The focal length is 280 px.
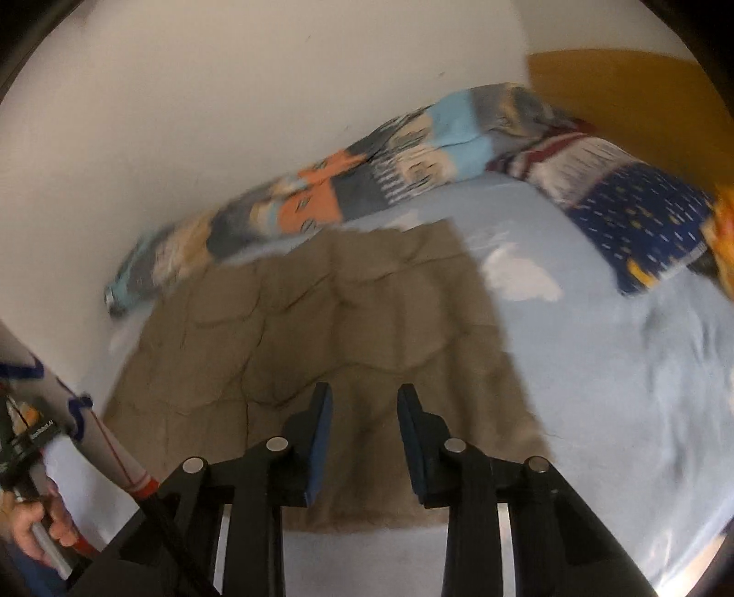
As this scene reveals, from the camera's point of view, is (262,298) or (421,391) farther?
(262,298)

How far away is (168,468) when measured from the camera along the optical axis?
0.627 ft

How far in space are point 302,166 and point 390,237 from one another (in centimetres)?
96.8

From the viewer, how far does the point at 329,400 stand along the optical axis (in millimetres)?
107

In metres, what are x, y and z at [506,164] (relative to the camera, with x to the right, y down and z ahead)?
(0.400, -0.424, 0.623)

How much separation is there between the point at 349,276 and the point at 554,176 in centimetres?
58.1

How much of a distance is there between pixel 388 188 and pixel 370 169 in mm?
87

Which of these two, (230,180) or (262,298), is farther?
(230,180)

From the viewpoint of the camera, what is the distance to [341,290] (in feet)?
0.874

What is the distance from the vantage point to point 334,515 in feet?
0.501

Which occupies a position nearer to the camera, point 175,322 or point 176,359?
point 176,359

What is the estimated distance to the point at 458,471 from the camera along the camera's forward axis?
0.066m

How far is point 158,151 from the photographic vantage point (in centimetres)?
90.1

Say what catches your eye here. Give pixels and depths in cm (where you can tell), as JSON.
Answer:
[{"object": "ochre headboard", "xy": [632, 97]}, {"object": "white wall", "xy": [206, 92]}, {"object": "dark blue patterned pillow", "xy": [642, 229]}, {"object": "multicoloured patterned blanket", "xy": [367, 174], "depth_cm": 65.1}]

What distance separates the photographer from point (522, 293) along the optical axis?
317mm

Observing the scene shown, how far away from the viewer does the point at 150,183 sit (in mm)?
1001

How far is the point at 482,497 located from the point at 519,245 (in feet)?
1.435

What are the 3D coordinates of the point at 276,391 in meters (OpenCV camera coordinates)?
(-0.067, 0.058, 0.206)
